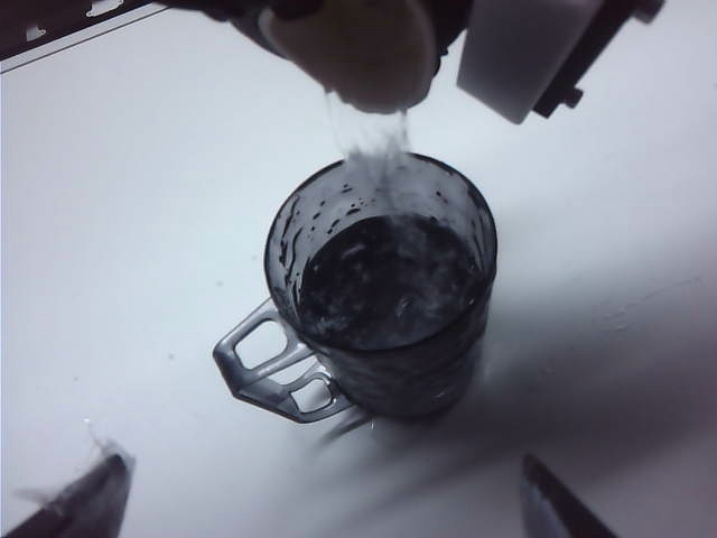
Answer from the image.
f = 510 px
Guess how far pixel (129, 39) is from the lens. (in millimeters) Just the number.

399

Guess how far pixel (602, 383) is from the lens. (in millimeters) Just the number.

225

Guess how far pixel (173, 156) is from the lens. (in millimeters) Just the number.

331

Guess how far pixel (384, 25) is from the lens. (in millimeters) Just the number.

121

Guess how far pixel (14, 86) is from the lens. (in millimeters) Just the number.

393

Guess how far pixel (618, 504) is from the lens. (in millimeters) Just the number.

202

